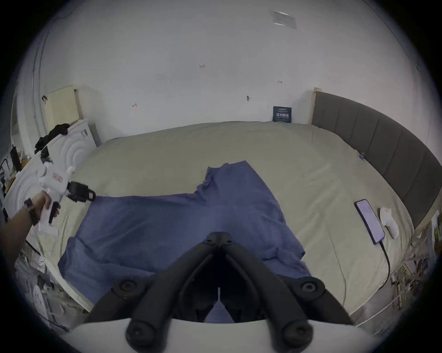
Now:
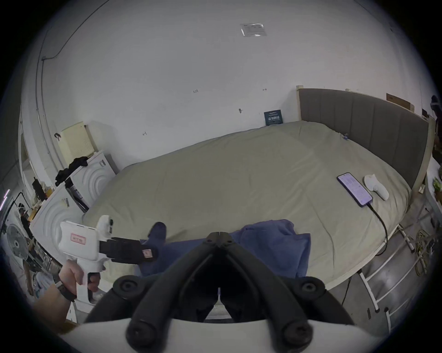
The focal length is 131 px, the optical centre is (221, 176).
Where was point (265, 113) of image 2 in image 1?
[274, 107]
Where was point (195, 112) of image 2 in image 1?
[196, 89]
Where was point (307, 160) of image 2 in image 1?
[324, 173]
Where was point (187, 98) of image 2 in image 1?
[191, 72]
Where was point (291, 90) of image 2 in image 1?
[307, 90]
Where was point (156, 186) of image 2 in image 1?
[132, 170]
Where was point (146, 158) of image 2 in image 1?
[131, 133]
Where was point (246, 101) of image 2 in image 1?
[257, 90]
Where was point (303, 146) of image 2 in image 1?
[318, 154]
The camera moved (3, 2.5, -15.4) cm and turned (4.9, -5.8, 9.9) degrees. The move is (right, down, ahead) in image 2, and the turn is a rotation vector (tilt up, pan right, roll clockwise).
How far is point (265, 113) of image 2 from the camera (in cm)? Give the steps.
In image 1: (274, 107)
Lens distortion: too large to triangulate
Depth by eye ~ 110.2 cm
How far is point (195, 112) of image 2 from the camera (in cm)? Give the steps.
In image 1: (196, 89)
Lens distortion: too large to triangulate
Depth by eye ~ 108.5 cm
